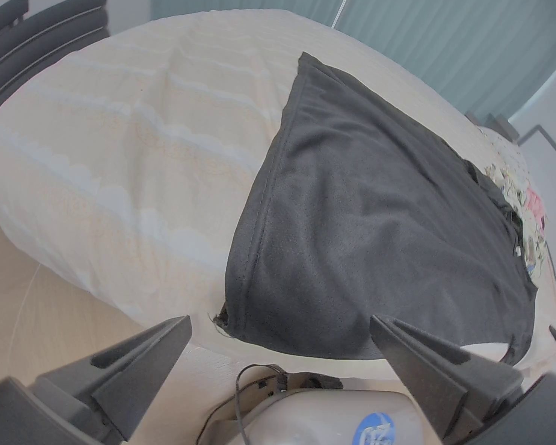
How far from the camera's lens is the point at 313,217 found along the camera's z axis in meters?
0.128

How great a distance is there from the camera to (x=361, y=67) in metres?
0.406

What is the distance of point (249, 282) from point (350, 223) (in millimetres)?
81

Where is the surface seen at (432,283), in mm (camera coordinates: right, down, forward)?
(127, 50, 130)

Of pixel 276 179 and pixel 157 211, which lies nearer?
pixel 157 211

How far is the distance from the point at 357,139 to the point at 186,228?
19.1 cm

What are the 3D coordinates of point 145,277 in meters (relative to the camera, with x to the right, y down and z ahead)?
(-0.075, 0.031, 0.095)

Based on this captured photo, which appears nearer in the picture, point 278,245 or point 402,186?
point 278,245

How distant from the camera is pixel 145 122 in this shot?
12.7 centimetres

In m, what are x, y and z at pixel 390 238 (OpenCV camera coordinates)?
(0.087, 0.013, 0.138)

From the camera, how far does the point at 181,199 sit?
11.2 centimetres

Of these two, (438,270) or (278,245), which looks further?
(438,270)

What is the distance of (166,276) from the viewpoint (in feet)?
0.320

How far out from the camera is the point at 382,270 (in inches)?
4.86

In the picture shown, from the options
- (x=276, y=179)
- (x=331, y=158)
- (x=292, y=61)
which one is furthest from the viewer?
(x=292, y=61)

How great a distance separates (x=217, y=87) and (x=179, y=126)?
8.2 centimetres

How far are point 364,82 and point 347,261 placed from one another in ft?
1.313

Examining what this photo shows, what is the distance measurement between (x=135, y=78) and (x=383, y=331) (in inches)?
12.10

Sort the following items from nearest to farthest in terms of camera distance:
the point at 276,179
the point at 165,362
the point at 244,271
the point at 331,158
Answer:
1. the point at 165,362
2. the point at 244,271
3. the point at 276,179
4. the point at 331,158

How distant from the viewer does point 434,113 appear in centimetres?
45.3

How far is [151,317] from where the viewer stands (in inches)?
4.10

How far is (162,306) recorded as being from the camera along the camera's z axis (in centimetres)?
9.9

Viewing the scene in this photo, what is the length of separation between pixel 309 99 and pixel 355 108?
6.4cm
